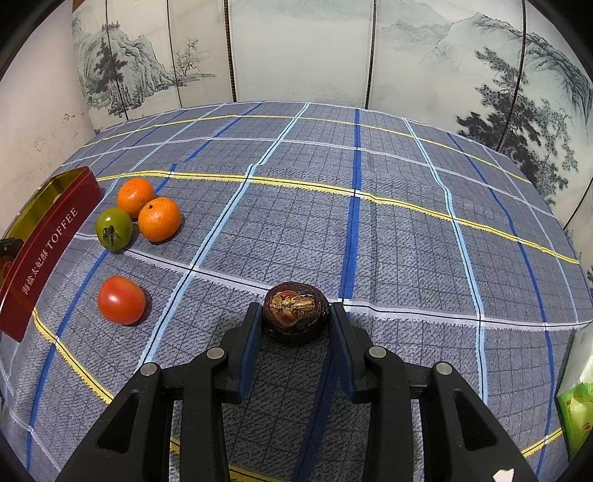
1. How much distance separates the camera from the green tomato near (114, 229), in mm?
The green tomato near (114, 229) sits about 142 mm away.
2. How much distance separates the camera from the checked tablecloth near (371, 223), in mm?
The checked tablecloth near (371, 223) sits about 174 mm away.
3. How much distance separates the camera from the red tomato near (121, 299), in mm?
The red tomato near (121, 299) sits about 106 mm away.
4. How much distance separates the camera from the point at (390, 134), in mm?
The point at (390, 134) sits about 310 mm away.
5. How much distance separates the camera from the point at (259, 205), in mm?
The point at (259, 205) sits about 190 mm away.
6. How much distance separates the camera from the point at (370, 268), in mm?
The point at (370, 268) sits about 147 mm away.
